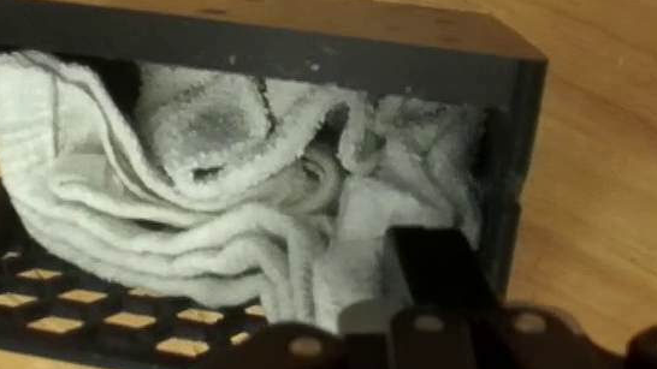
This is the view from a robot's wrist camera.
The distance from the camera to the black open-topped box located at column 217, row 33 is 17 cm.
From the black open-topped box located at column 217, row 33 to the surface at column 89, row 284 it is 9 cm.
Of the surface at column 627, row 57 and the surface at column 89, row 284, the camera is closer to the surface at column 89, row 284.
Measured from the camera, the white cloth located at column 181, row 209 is 22 cm away.
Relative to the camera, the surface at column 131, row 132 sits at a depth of 23 cm.
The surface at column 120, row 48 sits 18 cm from the camera.
